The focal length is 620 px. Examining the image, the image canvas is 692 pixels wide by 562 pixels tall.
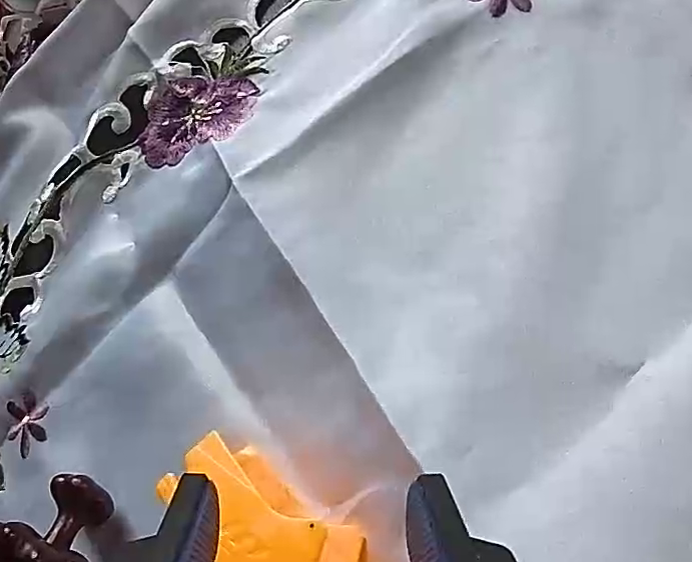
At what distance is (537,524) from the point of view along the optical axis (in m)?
0.14

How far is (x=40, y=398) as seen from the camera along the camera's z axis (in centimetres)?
23.1

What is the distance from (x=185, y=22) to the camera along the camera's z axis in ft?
0.90

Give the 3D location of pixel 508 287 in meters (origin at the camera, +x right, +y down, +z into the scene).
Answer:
(0.046, 0.001, 0.170)

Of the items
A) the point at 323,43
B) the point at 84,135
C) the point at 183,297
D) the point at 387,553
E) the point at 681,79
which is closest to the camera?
the point at 387,553

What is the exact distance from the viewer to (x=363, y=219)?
0.20 metres

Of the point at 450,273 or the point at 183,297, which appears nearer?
the point at 450,273

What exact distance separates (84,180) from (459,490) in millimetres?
215

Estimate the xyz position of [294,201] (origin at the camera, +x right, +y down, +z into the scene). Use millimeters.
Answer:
(-17, -27, 209)

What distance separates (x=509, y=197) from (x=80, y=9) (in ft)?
0.87

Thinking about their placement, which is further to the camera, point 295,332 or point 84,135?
point 84,135

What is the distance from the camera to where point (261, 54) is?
10.19 inches

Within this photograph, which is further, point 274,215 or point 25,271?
point 25,271

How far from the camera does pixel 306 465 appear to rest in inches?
6.84

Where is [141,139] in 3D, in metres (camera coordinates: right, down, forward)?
(-0.093, -0.066, 0.267)

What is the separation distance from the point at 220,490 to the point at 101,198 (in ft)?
0.53

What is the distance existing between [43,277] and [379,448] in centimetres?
18.0

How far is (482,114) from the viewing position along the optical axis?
198 millimetres

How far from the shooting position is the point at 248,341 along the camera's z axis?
199mm

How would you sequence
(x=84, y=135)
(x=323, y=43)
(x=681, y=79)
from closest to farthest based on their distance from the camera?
1. (x=681, y=79)
2. (x=323, y=43)
3. (x=84, y=135)

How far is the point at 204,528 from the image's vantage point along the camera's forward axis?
10.1 cm

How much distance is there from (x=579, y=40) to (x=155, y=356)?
0.623 ft

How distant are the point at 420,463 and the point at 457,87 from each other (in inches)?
5.01
